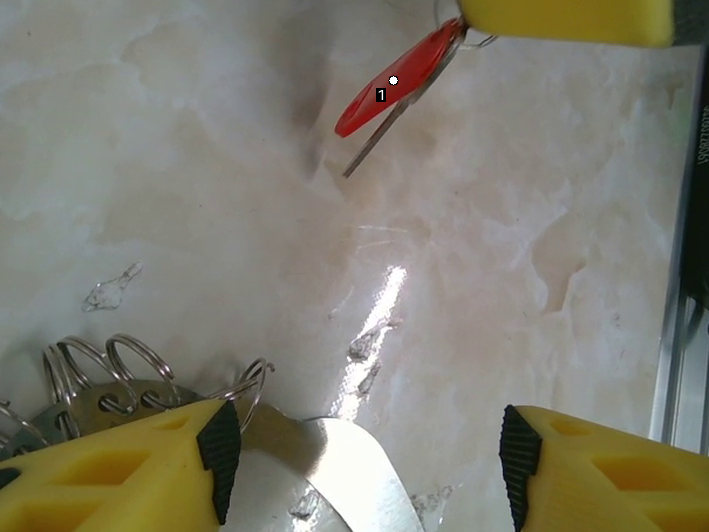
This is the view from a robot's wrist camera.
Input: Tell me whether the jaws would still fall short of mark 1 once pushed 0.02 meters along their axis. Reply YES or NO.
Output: YES
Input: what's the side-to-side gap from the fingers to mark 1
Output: right: 0.005 meters
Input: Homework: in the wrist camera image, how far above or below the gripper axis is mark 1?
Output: up: 0.062 meters
